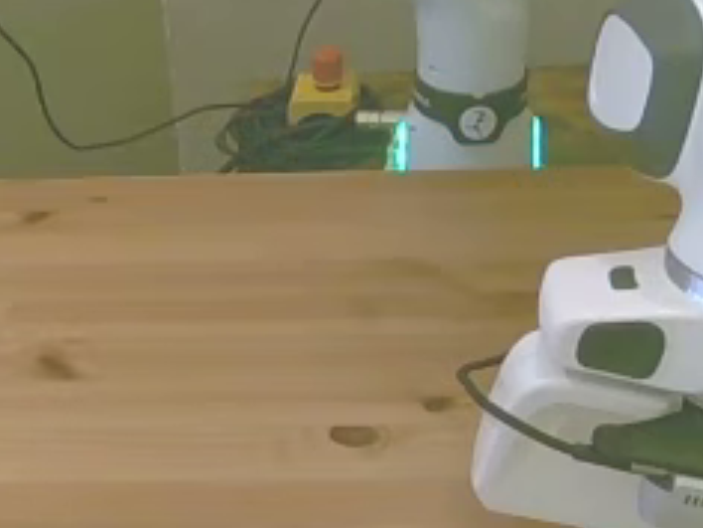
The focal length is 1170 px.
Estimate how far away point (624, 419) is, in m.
0.47
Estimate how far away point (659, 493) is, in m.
0.48
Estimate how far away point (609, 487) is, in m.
0.48
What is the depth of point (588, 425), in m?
0.47
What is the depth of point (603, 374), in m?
0.45
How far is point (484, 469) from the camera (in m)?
0.49
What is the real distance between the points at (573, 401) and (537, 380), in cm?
2.2
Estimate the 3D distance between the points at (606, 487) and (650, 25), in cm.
18.8
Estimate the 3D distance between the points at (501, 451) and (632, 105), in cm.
15.0
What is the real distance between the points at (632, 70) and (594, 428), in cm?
14.5
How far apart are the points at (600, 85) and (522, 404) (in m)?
0.14
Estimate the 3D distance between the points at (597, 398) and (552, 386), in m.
0.02
